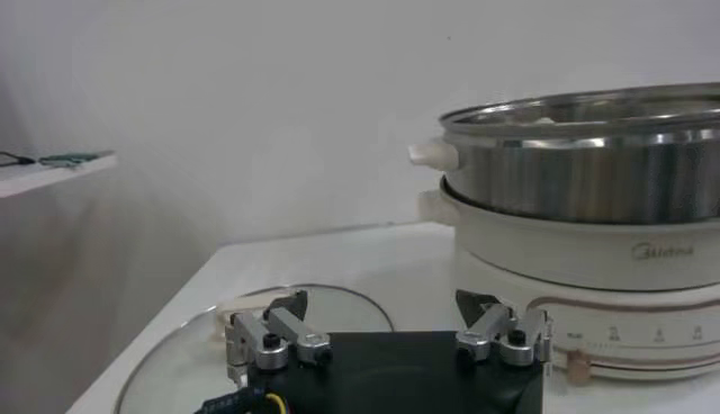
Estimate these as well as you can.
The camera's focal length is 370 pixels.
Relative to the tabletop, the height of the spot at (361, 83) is 10.6 inches.
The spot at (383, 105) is 8.9 inches above the tabletop.
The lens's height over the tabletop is 10.4 inches.
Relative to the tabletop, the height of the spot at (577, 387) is 0.0 inches.
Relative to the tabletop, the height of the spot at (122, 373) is 0.0 inches.
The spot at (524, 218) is 5.9 inches above the tabletop.
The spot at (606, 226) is 5.9 inches above the tabletop.
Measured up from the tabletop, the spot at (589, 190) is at 6.9 inches.
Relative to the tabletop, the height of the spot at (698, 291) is 3.6 inches.
